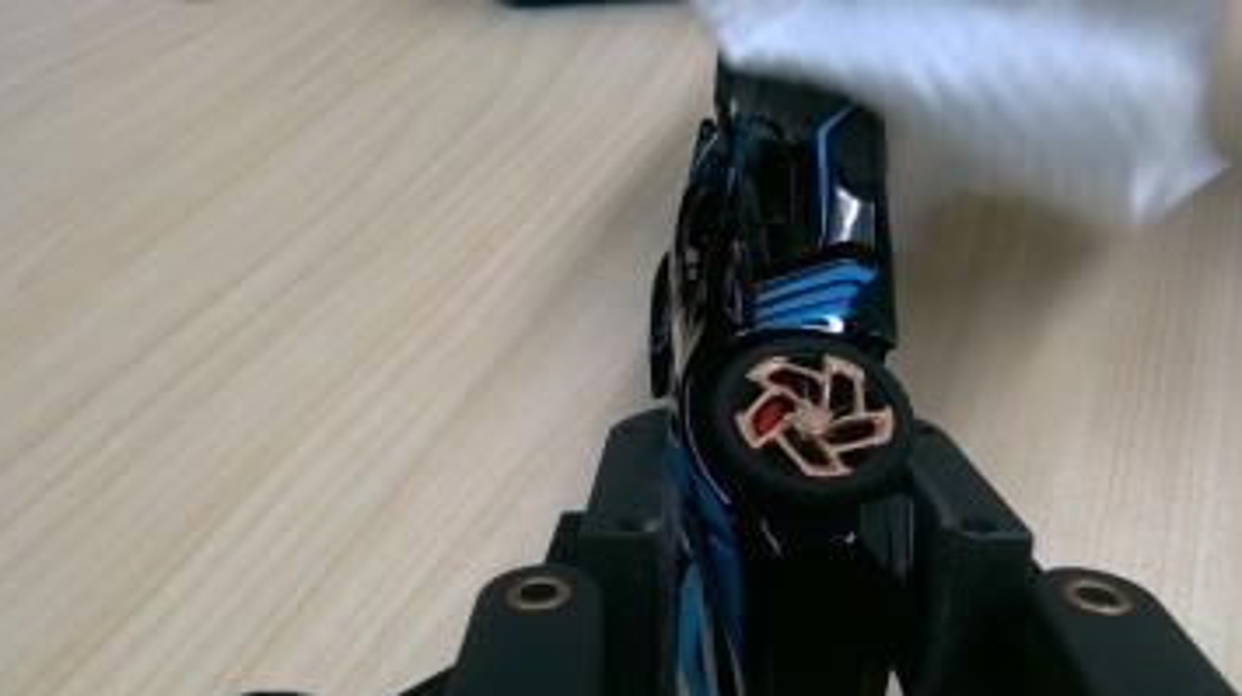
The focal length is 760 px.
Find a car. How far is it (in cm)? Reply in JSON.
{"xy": [771, 341], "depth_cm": 8.3}
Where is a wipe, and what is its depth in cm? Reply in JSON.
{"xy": [1033, 96], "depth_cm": 12.7}
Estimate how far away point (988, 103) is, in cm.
11.2
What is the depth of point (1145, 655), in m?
0.061
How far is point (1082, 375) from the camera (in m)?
0.166
